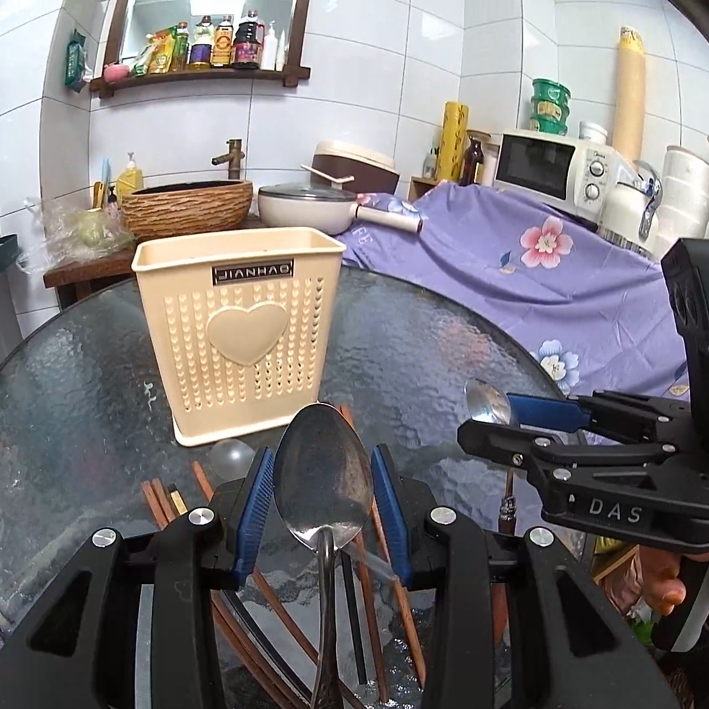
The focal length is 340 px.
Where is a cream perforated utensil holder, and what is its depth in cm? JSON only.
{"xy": [238, 333], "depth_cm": 22.1}
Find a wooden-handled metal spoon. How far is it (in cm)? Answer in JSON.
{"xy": [487, 403], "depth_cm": 16.6}
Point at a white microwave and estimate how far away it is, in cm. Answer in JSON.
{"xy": [552, 167], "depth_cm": 70.2}
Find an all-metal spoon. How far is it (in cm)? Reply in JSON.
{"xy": [324, 480], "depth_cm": 11.6}
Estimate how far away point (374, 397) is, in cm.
34.0
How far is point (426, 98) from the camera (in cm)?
103.0
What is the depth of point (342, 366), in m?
0.38
